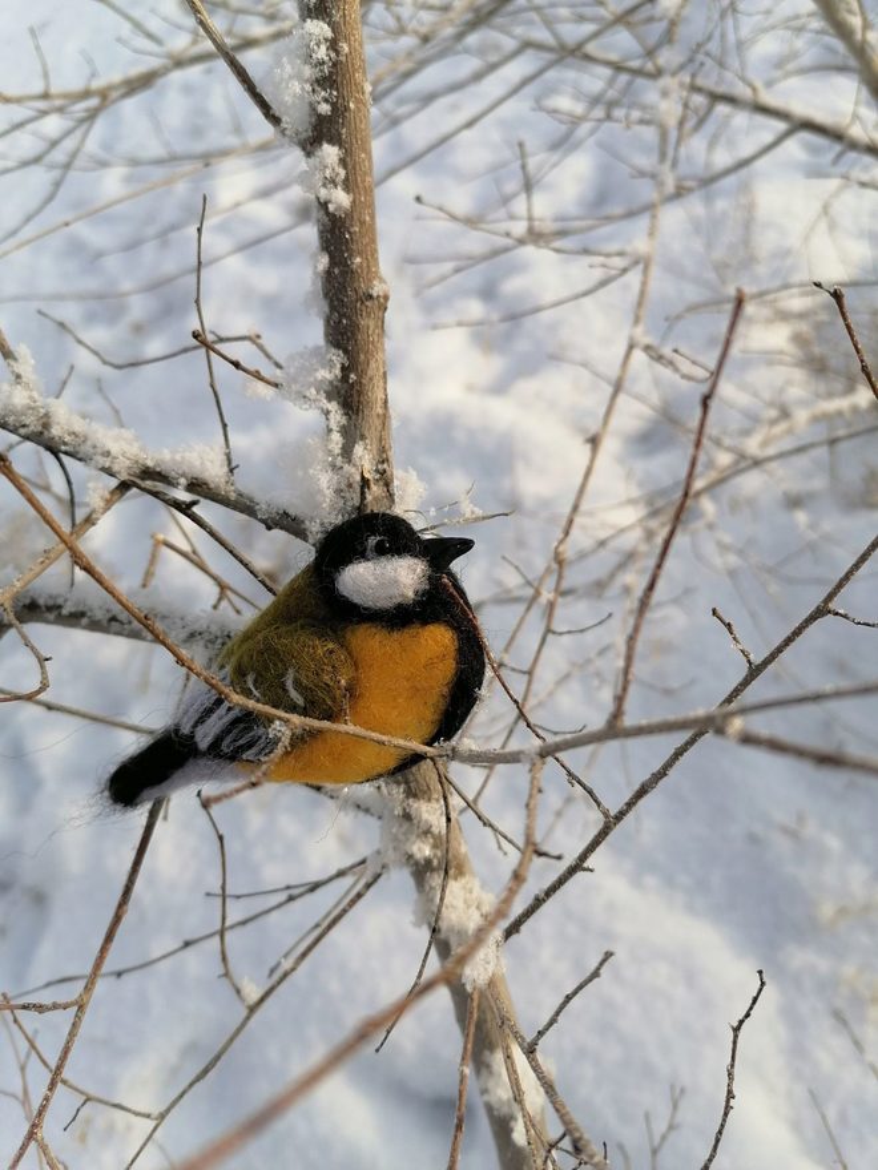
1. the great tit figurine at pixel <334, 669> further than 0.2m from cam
yep
